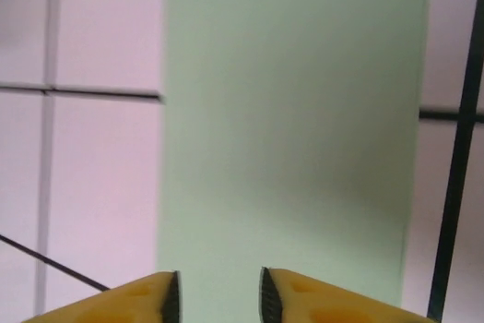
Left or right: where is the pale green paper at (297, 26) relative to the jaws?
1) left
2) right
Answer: 2
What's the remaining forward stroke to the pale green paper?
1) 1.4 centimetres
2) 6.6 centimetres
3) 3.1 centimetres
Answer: 2
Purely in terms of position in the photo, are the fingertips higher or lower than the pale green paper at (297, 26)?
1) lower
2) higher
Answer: 1
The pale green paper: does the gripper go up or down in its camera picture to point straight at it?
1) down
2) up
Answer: 2
